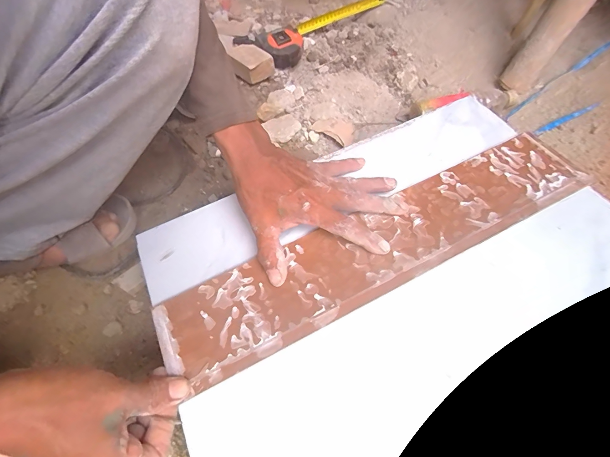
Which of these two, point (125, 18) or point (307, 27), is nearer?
point (125, 18)

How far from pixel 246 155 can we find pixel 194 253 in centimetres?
12.8

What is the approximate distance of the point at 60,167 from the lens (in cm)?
31.6

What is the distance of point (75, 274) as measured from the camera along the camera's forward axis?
439 mm

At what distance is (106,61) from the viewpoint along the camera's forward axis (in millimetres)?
236

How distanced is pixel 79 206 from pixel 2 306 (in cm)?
17.6

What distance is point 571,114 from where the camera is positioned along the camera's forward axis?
1.899 ft

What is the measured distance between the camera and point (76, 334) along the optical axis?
0.402 meters

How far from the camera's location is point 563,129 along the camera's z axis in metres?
0.571

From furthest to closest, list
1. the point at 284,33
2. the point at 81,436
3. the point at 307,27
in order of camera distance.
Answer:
the point at 307,27 → the point at 284,33 → the point at 81,436

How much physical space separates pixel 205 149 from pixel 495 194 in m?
0.447

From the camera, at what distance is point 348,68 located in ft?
2.353

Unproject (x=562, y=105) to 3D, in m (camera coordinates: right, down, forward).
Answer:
(0.472, -0.226, 0.603)

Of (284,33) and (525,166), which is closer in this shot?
(525,166)

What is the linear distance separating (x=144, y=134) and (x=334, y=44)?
0.589 m

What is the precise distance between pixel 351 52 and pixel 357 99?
0.484ft

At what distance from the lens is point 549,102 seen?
61.6cm

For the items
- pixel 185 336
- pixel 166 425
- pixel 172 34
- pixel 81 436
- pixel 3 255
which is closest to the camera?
pixel 81 436

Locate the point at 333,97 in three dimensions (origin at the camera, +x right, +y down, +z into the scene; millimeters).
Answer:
(57, -264, 663)

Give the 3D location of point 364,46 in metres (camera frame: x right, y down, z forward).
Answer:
(0.137, -0.416, 0.752)

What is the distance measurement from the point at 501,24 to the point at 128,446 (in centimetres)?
99.5

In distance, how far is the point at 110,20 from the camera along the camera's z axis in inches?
8.33
